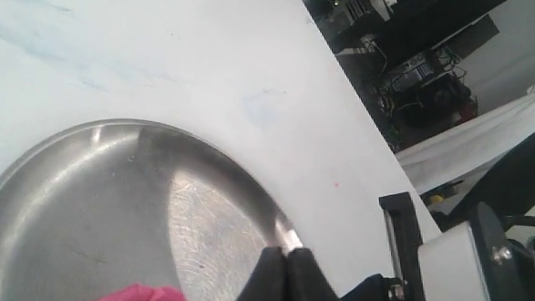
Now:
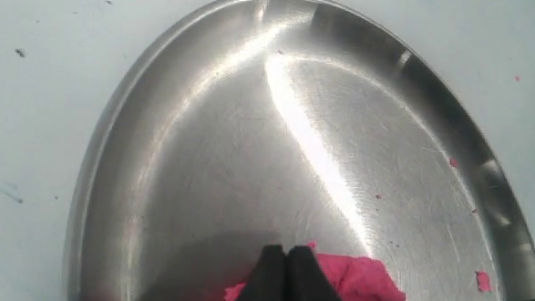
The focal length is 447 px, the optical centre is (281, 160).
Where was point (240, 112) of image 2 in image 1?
[90, 201]
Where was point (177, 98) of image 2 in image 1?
[41, 191]
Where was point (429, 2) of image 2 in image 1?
[262, 127]
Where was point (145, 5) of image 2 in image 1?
[24, 128]
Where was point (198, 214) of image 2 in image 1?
[47, 270]
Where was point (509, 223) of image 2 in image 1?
hidden
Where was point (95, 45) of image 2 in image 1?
out of view
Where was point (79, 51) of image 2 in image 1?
out of view
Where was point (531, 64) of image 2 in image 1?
[350, 173]
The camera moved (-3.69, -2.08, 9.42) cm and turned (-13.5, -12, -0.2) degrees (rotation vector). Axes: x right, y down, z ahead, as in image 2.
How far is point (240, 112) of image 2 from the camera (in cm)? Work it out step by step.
Match in image 1: (90, 201)
Lens distortion: small
Without the rotation = (90, 201) rotated by (13.5, 12, 0.2) degrees = (193, 95)
Disparity in x = 193 - 240 = -47 px
Pixels from centre = 193 - 281 = -88 px
Depth = (focal length × move right - pixels from centre × move ahead) / disparity = (447 × (-3.69) - (-88) × 9.42) / (-47) = (-1649.43 - (-828.96)) / (-47) = -820.47 / (-47) = 17.5 cm
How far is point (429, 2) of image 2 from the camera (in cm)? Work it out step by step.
Match in image 1: (262, 127)
Lens distortion: small
Without the rotation = (262, 127) rotated by (13.5, 12, 0.2) degrees = (358, 16)
Disparity in x = 358 - 429 = -71 px
Pixels from centre = 358 - 281 = 77 px
Depth = (focal length × move right - pixels from centre × move ahead) / disparity = (447 × (-3.69) - 77 × 9.42) / (-71) = (-1649.43 - 725.34) / (-71) = -2374.77 / (-71) = 33.4 cm
